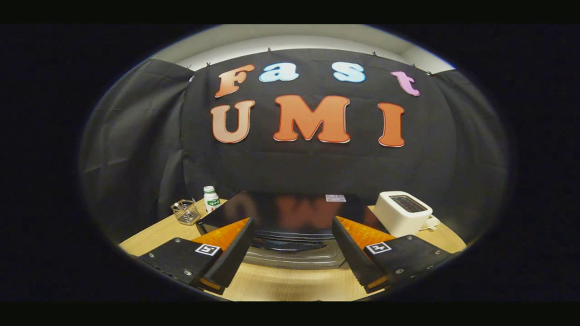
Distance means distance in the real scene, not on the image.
The Euclidean distance from the spot at pixel [251, 81] to the spot at pixel [263, 159] measures 50.2 cm.
The estimated distance from the spot at pixel [290, 96] to the spot at pixel [338, 155] is 40.0 cm.
The distance from the camera to the spot at pixel [419, 167] is 61.3 cm.
As for the spot at pixel [360, 205] and the spot at pixel [266, 116], the farther away is the spot at pixel [266, 116].
Subtracting the depth of the spot at pixel [290, 96] from that of the spot at pixel [263, 159] gives 10.3 cm.
The 3D distance between the spot at pixel [419, 167] and the spot at pixel [266, 116] comes to 89.7 cm.
The spot at pixel [251, 81] lies at roughly 64.2 cm from the camera.
The camera sees the spot at pixel [338, 155] at a depth of 67.8 cm.
